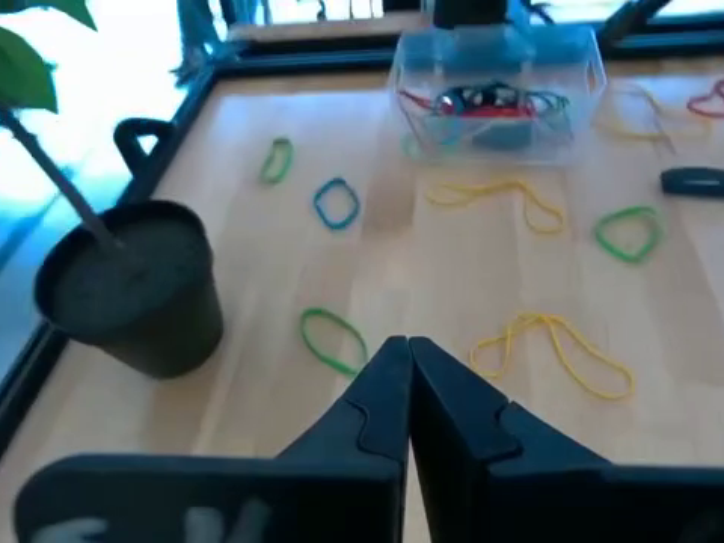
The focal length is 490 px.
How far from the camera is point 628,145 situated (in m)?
0.501

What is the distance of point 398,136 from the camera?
547mm

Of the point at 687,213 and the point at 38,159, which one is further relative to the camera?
the point at 687,213

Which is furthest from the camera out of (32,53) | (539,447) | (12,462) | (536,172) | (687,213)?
(536,172)

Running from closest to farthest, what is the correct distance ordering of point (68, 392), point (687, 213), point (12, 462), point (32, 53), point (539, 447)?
point (539, 447) < point (32, 53) < point (12, 462) < point (68, 392) < point (687, 213)

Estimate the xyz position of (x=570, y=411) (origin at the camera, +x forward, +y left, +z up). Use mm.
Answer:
(331, -141, -94)

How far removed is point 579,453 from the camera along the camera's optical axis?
6.1cm

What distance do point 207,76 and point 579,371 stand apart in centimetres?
59.6

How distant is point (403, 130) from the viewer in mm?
517

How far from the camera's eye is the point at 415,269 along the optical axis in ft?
1.399

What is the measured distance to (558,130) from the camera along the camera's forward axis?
0.465 metres

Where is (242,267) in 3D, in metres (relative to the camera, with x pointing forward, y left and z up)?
(0.448, 0.111, 0.003)

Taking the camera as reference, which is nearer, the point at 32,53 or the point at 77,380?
the point at 32,53

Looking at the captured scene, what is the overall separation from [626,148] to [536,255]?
0.589ft

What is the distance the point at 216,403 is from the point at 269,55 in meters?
0.539

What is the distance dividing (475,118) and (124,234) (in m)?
0.331

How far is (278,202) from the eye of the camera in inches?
19.75

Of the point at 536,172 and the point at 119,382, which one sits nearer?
the point at 119,382

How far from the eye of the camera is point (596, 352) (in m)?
0.357

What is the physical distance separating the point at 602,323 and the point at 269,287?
27.1 centimetres

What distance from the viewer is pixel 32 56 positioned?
16.9cm

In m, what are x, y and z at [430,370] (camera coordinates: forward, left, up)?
(0.088, -0.012, -0.018)

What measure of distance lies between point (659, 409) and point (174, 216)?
369mm
